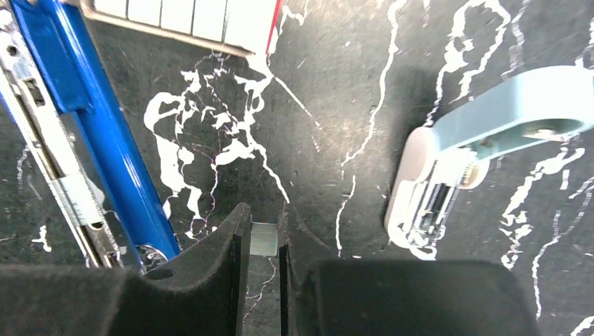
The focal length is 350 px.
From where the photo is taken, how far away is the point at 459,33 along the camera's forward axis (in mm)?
155

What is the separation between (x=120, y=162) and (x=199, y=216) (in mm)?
47

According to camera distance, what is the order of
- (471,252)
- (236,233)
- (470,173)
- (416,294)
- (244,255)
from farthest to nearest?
(471,252), (470,173), (244,255), (236,233), (416,294)

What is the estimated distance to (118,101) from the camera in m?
0.15

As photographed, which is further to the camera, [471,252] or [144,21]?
[471,252]

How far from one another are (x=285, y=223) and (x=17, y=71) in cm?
11.0

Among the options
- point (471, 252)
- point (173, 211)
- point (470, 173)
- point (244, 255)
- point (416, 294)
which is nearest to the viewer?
point (416, 294)

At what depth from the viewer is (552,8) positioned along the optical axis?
154 millimetres

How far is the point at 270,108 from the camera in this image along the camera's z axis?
0.526 feet

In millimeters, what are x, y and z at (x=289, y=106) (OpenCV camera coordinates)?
(-4, -29, 161)

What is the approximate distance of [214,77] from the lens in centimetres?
15.3

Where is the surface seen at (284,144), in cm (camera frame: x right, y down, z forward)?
(-0.6, -1.1, 16.7)

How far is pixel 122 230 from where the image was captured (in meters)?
0.15

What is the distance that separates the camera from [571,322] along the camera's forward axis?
0.23 meters

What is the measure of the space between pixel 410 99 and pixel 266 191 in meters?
0.08

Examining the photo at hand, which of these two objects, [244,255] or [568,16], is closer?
[244,255]

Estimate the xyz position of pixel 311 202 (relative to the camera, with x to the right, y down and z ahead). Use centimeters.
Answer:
(0.7, 1.8, 18.0)

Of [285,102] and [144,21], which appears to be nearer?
[144,21]

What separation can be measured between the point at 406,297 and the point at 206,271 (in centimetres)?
5.4

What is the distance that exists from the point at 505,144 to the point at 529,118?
0.04 meters

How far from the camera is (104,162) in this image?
0.499 feet

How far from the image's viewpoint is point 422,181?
15.5 centimetres

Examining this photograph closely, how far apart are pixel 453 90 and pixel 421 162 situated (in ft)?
0.13
